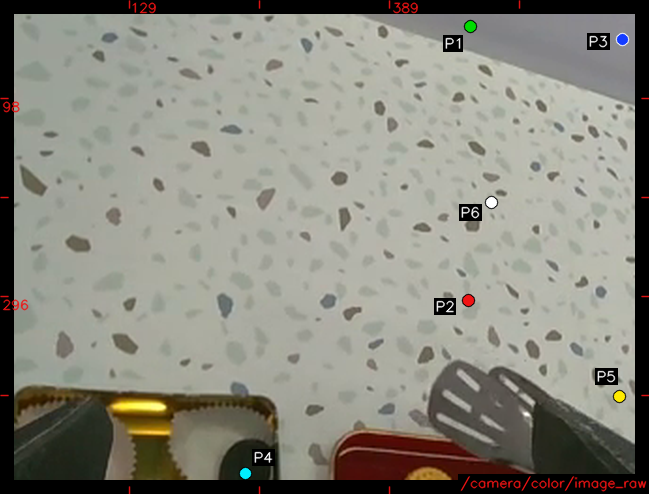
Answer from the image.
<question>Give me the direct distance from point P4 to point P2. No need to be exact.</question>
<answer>I'd say 0.28 m.</answer>
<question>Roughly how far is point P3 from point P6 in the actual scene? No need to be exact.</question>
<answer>Straight line: 0.31 m.</answer>
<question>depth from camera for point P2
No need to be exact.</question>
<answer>Point P2 sits about 0.67 m away.</answer>
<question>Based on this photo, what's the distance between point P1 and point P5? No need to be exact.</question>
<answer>Close to 0.46 m.</answer>
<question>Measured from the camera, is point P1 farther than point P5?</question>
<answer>yep</answer>
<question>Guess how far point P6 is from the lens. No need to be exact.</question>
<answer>About 0.74 m.</answer>
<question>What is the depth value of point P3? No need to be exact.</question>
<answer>The camera is 0.88 m from point P3.</answer>
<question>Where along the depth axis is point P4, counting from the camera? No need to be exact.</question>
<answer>Maybe 0.49 m.</answer>
